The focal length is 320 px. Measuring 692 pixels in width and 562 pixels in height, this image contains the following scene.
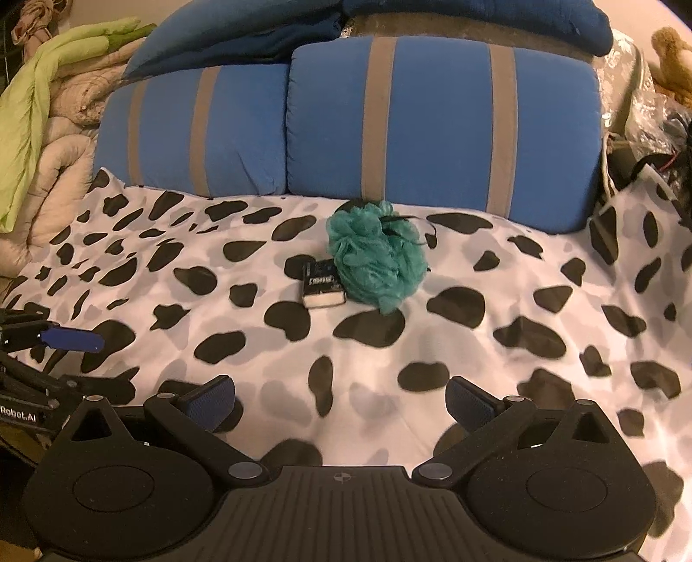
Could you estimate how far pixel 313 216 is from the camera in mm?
566

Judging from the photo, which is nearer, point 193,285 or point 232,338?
point 232,338

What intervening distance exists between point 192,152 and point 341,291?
51.1 cm

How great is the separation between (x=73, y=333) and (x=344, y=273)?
0.291 meters

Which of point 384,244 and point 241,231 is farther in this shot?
point 241,231

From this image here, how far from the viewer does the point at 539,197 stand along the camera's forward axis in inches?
17.97

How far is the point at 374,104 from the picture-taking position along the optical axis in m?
0.486

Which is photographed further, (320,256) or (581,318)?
(320,256)

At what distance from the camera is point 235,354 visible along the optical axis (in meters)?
0.347

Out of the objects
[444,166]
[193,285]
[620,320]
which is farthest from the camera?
[444,166]

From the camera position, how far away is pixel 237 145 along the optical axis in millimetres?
592

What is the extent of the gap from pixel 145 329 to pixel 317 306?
0.238 meters

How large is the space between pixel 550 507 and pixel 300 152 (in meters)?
0.643

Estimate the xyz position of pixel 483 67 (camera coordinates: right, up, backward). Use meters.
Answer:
(0.238, 0.391, -0.399)

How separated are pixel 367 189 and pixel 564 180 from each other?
35.6cm

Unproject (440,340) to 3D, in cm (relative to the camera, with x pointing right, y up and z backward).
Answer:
(10.2, -4.0, -32.4)

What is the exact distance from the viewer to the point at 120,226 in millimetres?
643

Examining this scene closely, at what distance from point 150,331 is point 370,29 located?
2.309ft

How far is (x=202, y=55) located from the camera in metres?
0.540

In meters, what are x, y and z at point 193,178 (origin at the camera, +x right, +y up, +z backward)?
(-0.337, 0.280, -0.649)

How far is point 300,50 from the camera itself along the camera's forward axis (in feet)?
1.633

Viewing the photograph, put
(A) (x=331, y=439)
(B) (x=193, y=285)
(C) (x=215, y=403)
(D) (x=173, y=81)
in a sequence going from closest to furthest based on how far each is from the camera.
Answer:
(C) (x=215, y=403), (A) (x=331, y=439), (B) (x=193, y=285), (D) (x=173, y=81)

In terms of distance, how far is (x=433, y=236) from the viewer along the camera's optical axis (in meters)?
0.472
